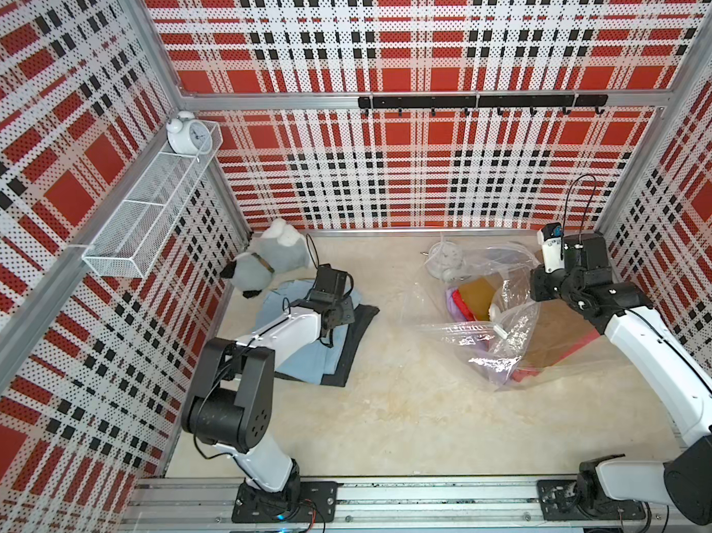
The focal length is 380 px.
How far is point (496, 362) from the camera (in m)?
0.788
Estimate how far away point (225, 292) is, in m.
1.154
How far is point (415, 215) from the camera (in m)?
1.272
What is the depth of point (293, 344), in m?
0.601
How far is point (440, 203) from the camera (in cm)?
122.9
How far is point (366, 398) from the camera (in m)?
0.891
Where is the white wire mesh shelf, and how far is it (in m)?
(129, 244), 0.698 m
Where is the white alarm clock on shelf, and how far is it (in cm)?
(187, 135), 81.1 cm
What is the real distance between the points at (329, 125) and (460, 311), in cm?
60.6
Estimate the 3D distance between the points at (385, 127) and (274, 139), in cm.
30.5
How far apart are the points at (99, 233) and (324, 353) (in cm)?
49.2
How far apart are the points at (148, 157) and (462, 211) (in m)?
0.867
